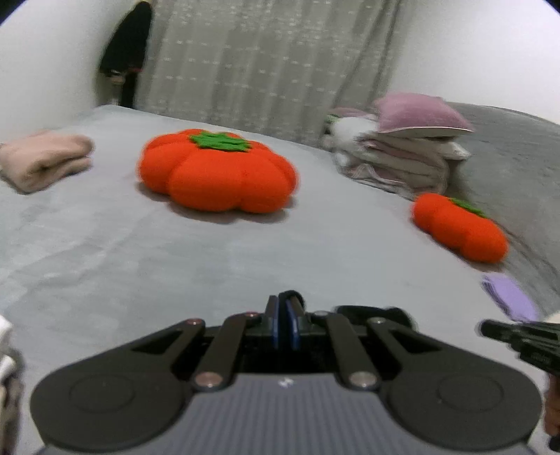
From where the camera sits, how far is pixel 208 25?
1711 millimetres

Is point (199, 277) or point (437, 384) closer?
point (437, 384)

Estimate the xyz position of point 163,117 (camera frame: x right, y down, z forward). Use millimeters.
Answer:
(-712, -725, 1283)

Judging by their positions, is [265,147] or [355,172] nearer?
[265,147]

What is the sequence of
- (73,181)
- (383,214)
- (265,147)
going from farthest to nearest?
(383,214) > (265,147) > (73,181)

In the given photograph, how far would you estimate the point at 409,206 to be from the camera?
100.3cm

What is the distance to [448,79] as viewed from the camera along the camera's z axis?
4.437 feet

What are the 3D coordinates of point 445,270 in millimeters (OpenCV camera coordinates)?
(413, 75, 578)

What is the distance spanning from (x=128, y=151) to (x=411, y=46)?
101.92 inches

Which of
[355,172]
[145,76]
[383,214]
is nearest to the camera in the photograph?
[383,214]

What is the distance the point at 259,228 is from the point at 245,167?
0.415 feet

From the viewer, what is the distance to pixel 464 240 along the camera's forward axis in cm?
65.1

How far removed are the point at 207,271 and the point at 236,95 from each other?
7.366 ft

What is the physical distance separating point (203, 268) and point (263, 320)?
0.895ft

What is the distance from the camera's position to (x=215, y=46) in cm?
184.4

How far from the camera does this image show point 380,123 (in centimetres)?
97.2

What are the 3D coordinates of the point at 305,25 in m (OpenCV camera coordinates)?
(0.189, -2.010, 1.810)

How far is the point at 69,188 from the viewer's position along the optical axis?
41.3cm

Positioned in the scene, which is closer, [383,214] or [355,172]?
[383,214]

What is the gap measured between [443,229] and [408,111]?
0.551m

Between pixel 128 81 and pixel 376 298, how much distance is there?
2.708m

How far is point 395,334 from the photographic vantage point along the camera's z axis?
0.085 metres

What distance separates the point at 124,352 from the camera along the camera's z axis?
6.4 cm
